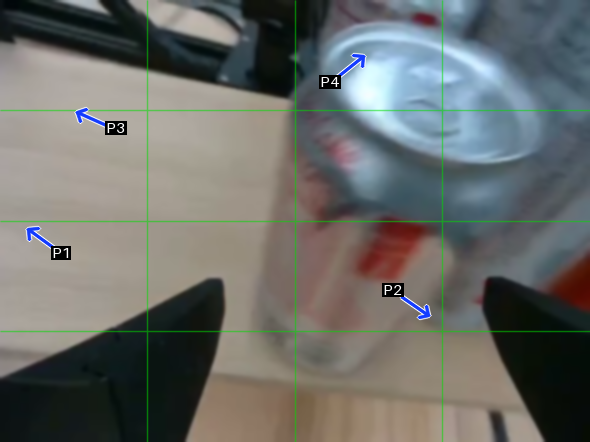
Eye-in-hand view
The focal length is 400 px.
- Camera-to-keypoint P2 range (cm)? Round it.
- About 19 cm from the camera.
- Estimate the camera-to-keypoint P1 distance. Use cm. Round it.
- The depth is 19 cm.
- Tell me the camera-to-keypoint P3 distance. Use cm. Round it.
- That's 24 cm.
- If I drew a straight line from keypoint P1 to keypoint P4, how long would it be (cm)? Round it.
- Estimated: 17 cm.
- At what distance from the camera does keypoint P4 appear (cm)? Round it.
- It's about 12 cm away.
